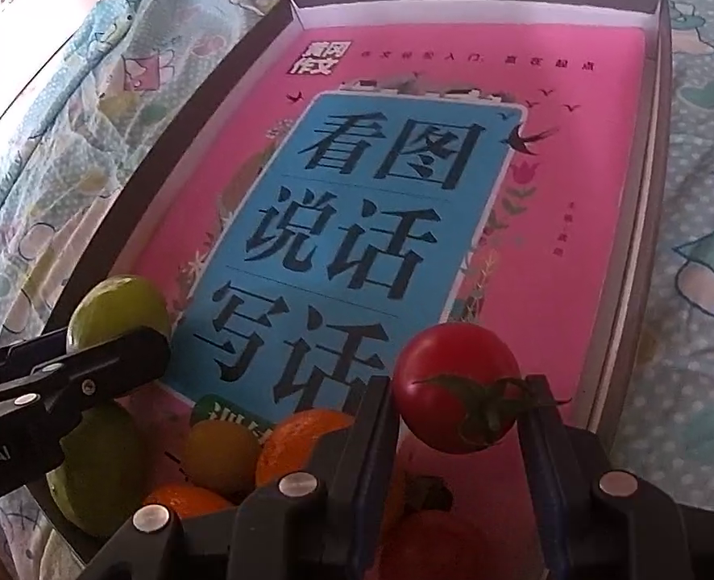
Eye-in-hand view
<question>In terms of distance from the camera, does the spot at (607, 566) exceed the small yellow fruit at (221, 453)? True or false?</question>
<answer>false</answer>
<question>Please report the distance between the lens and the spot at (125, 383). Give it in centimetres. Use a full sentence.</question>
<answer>The range from the camera to the spot at (125, 383) is 15.5 cm.</answer>
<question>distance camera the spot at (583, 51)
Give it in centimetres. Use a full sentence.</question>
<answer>The z-distance from the camera to the spot at (583, 51) is 19.4 cm.</answer>
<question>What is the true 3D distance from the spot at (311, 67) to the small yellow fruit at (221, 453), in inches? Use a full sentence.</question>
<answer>The segment joining the spot at (311, 67) and the small yellow fruit at (221, 453) has a length of 8.4 in.</answer>
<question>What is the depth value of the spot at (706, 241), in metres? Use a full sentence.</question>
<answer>The spot at (706, 241) has a depth from the camera of 0.143 m.</answer>
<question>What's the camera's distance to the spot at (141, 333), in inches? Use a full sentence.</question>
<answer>The z-distance from the camera to the spot at (141, 333) is 6.5 in.</answer>
